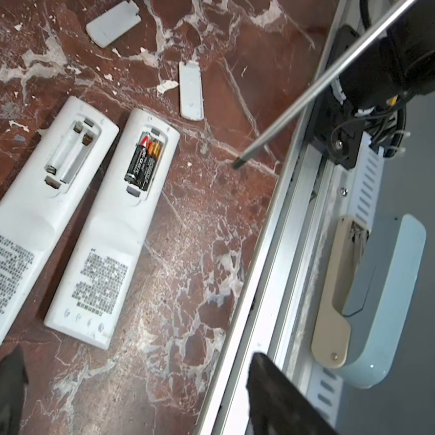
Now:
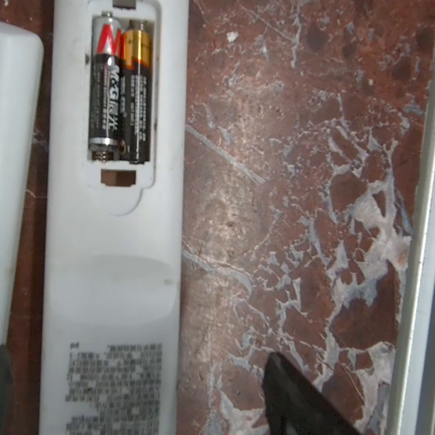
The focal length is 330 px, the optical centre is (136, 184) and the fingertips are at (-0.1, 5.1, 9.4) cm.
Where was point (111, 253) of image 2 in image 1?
[120, 219]
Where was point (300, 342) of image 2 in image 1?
[183, 310]
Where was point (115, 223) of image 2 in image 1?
[126, 208]
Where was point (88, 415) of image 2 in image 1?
[87, 283]
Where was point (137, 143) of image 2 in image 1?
[144, 182]
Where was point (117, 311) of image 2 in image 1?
[115, 243]
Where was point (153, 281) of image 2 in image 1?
[133, 239]
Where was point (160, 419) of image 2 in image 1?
[116, 301]
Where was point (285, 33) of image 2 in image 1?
[210, 173]
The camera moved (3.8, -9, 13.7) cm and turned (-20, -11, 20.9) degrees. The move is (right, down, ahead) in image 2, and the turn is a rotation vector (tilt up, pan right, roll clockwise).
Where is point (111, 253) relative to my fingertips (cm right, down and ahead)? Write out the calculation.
Match in image 1: (120, 219)
Lens distortion: small
Corrected for the turn = (120, 219) rotated by (20, 11, -20.9) degrees = (176, 96)
Parallax in y = 96 − 253 = -157 px
Pixels from centre = 96 − 184 = -88 px
Depth = (focal length × move down − pixels from centre × move ahead) ÷ parallax = (330 × (-9) − (-88) × 13.7) ÷ (-157) = (-2970 − (-1205.6)) ÷ (-157) = -1764.4 ÷ (-157) = 11.2 cm
Right of the camera = (x − centre x) × depth ÷ focal length = (111 − 136) × 11.2 ÷ 330 = -0.8 cm
Down from the camera = (y − centre y) × depth ÷ focal length = (253 − 184) × 11.2 ÷ 330 = 2.3 cm
Offset = (right, down, depth) − fingertips = (-0.8, 2.3, 11.2) − (-0.1, 5.1, 9.4) = (-0.7, -2.8, 1.8) cm
Between the fingers? no
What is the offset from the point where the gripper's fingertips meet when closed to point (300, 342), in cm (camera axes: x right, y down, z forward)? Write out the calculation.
Match in image 1: (183, 310)
Lens distortion: small
Corrected for the turn = (183, 310) rotated by (20, 11, -20.9) degrees = (267, 159)
Parallax in y = 159 − 342 = -183 px
Pixels from centre = 159 − 184 = -25 px
Depth = (focal length × move down − pixels from centre × move ahead) ÷ parallax = (330 × (-9) − (-25) × 13.7) ÷ (-183) = (-2970 − (-342.5)) ÷ (-183) = -2627.5 ÷ (-183) = 14.4 cm
Right of the camera ≈ 7.2 cm
Down from the camera ≈ 6.5 cm
Offset = (right, down, depth) − fingertips = (7.2, 6.5, 14.4) − (-0.1, 5.1, 9.4) = (7.3, 1.4, 5.0) cm
Between the fingers? no
